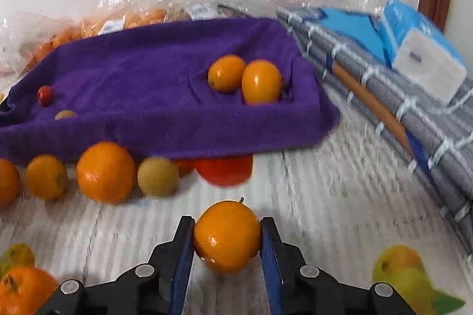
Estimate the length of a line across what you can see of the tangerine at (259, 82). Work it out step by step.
True span ≈ 3.1 cm
Edges: (241, 82), (282, 82)
Apparent span = 282 − 241 = 41 px
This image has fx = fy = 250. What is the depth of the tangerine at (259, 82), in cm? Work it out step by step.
Distance from the camera = focal length × true span ÷ apparent span = 250 × 3.1 ÷ 41 = 18.9 cm
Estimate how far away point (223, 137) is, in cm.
15.9
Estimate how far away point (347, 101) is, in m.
0.21
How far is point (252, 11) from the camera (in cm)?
31.8
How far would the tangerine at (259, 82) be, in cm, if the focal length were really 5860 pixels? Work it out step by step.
Distance from the camera = focal length × true span ÷ apparent span = 5860 × 3.1 ÷ 41 = 443.1 cm
